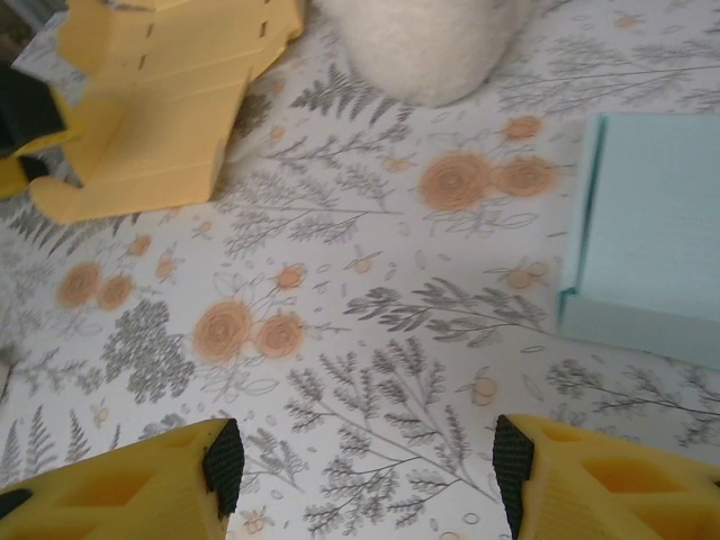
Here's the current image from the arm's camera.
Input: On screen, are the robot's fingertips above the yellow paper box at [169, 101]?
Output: No.
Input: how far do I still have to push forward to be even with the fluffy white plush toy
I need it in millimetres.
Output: 213mm.
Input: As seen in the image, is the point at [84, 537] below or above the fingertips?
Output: Below.
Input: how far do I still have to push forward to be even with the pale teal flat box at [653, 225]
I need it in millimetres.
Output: 101mm.
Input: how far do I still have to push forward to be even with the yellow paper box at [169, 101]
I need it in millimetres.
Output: 374mm.
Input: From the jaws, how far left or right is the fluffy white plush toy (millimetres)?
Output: 34mm right.
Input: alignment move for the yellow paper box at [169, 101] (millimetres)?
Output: 182mm left, 41mm up.
